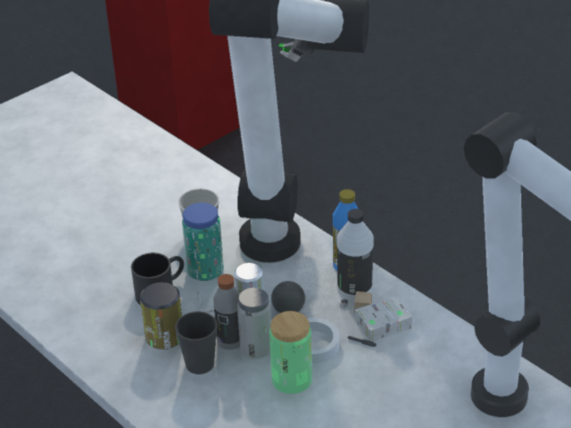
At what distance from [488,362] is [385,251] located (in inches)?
69.91

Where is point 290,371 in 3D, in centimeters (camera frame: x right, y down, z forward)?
(0.9, 27.9, 215.1)

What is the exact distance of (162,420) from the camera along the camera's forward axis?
2153 mm

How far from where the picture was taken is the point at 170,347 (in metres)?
2.289

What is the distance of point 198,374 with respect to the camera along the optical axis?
2.239m

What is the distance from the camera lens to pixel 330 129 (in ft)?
14.514

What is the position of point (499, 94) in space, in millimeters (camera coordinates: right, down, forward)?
(805, -452, 4581)

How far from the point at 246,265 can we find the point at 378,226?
5.712 feet

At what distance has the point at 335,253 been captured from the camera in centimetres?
243.6

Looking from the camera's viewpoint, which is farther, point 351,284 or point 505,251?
point 351,284

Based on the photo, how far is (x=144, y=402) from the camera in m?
2.188

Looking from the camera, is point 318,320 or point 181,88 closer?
point 318,320

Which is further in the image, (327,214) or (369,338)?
(327,214)

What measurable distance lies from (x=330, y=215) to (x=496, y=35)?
1357mm

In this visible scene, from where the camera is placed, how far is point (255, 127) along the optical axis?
7.377 ft

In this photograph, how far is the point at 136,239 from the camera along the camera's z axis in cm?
255.5

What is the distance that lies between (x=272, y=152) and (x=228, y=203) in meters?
0.363
